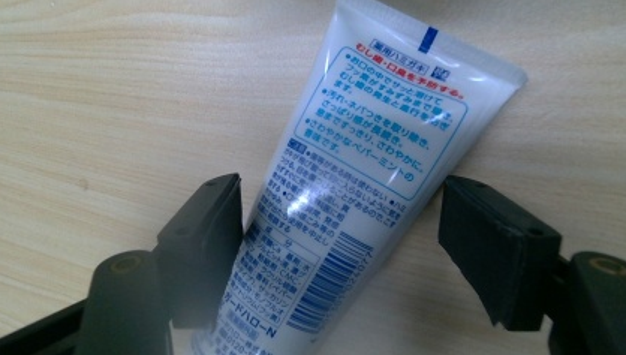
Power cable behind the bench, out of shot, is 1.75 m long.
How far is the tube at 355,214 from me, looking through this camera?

9.4 cm or so.

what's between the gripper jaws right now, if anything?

A white tube with blue Japanese print is between the jaws, though it's not clear whether they're gripping it firmly.

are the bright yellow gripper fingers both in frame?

Both fingers are in frame, but they're black or dark grey, not yellow.

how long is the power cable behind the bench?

1.75 m

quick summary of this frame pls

A white tube with blue and red Japanese text lies at an angle on a light wood-grain surface, between two dark gripper jaws.

